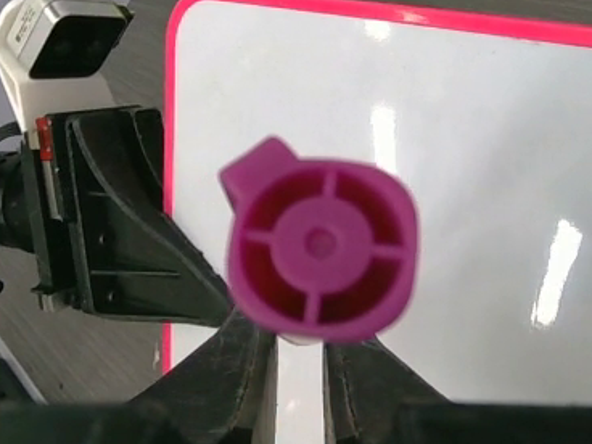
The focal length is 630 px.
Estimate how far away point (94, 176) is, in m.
0.300
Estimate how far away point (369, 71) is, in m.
0.238
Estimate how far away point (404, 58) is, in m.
0.228
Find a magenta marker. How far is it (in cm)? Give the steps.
Position in the image: (322, 243)
Endpoints: (231, 228), (416, 257)
Size in pixels = √((416 − 231)² + (257 − 228)²) = 187 px
True size ≈ 2.1 cm
Depth = focal length × true size / size in pixels = 630 × 2.1 / 187 = 7.1 cm
